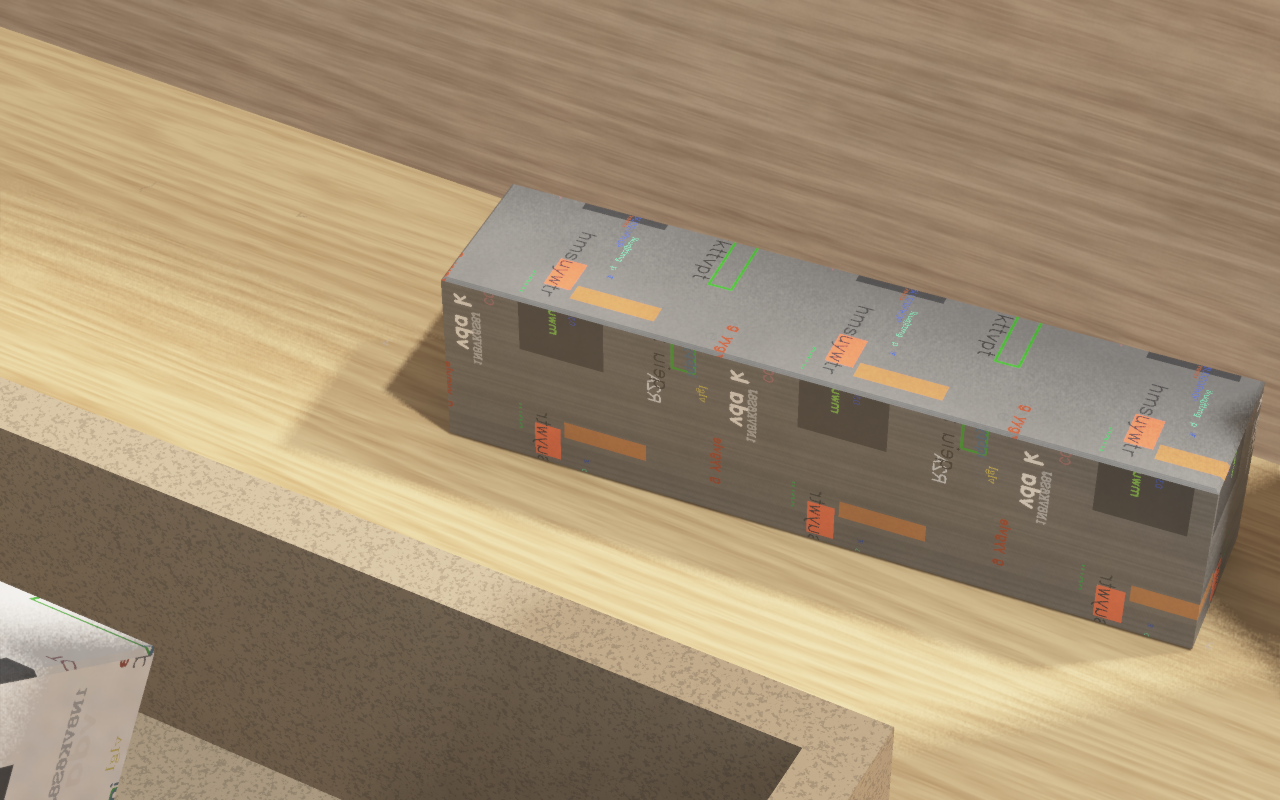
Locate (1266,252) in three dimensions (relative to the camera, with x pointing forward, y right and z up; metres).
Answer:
(0.800, 0.166, 0.039)

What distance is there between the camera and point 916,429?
2.147 feet

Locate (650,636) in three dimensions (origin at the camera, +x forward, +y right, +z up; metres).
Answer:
(0.564, 0.002, -0.044)

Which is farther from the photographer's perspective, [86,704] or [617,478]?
[617,478]

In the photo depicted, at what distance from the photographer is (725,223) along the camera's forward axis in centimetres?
89.3

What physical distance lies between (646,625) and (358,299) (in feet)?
0.438

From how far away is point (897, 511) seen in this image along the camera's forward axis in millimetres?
673

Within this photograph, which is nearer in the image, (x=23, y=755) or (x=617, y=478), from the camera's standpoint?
(x=23, y=755)

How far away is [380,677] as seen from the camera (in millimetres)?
595

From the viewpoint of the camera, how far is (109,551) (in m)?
0.615

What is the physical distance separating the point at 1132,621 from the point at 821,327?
94 millimetres

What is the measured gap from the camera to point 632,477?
70.0 cm

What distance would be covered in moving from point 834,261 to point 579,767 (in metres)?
0.327

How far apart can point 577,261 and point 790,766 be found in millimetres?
182

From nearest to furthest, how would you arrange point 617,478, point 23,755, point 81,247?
1. point 23,755
2. point 617,478
3. point 81,247

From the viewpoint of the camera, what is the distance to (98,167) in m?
0.795

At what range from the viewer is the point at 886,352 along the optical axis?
0.664m

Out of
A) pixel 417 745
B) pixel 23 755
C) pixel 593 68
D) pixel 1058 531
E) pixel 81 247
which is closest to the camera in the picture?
pixel 23 755

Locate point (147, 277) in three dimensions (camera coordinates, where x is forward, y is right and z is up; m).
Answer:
(0.761, -0.124, 0.031)

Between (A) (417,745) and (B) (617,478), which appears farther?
(B) (617,478)

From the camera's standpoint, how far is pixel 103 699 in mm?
420

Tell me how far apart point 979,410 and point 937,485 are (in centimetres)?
2.2

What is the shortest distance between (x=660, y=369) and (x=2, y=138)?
0.741 feet
